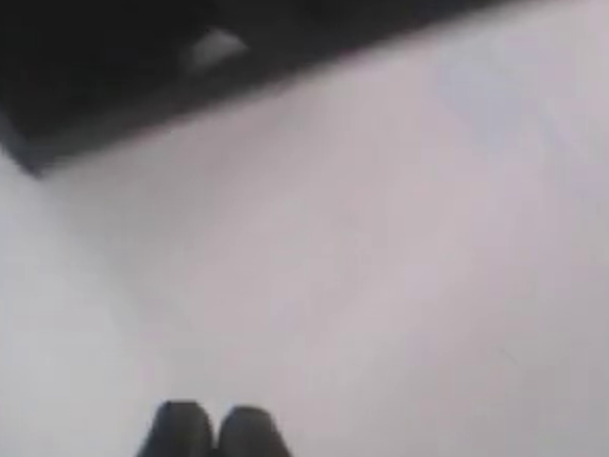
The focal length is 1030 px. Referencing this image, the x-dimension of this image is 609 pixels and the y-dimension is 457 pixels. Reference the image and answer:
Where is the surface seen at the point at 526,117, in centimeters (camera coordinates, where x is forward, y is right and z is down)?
(44.7, 9.4, -4.7)

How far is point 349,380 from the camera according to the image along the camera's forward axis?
39.0 centimetres

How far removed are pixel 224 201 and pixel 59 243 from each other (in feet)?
0.21

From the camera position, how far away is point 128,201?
35.6 centimetres

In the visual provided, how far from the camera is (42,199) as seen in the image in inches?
13.46

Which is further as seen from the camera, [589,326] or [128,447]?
[589,326]

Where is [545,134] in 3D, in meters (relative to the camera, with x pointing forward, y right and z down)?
(0.451, 0.103, -0.040)

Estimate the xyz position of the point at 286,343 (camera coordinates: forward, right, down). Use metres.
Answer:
(0.379, -0.007, 0.043)

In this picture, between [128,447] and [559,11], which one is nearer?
[128,447]

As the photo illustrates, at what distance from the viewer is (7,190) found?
33.6 cm

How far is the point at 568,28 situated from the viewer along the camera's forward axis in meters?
0.46

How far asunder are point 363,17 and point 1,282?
177mm

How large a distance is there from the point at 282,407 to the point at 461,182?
0.403 ft

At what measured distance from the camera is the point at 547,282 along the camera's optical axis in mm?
442

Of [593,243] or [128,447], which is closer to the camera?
[128,447]

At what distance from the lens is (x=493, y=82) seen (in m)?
0.44

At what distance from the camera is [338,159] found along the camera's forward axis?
40.0cm

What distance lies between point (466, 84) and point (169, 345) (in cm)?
17.0

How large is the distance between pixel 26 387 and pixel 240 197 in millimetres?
104

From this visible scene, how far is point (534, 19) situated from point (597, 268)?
0.363 ft

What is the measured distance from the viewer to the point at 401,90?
41.9 cm
